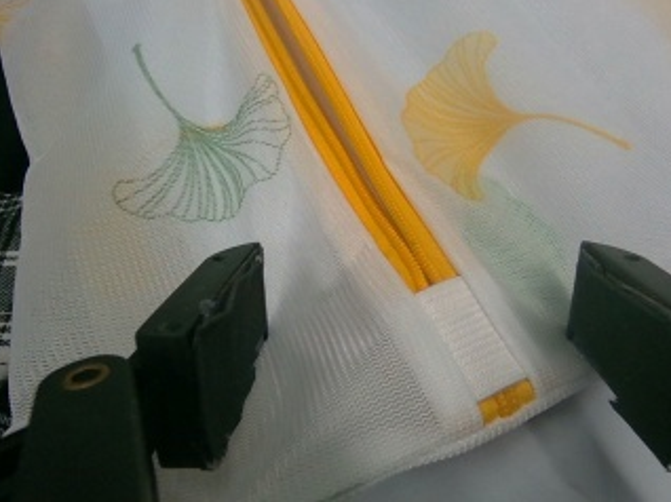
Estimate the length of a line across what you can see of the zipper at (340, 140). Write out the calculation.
True size ≈ 1.4 cm
Edges: (320, 153), (363, 127)
Size in pixels = sqrt((363 - 320)^2 + (153 - 127)^2) = 50 px
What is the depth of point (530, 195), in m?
0.117
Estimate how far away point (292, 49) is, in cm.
13.8
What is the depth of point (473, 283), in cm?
10.4
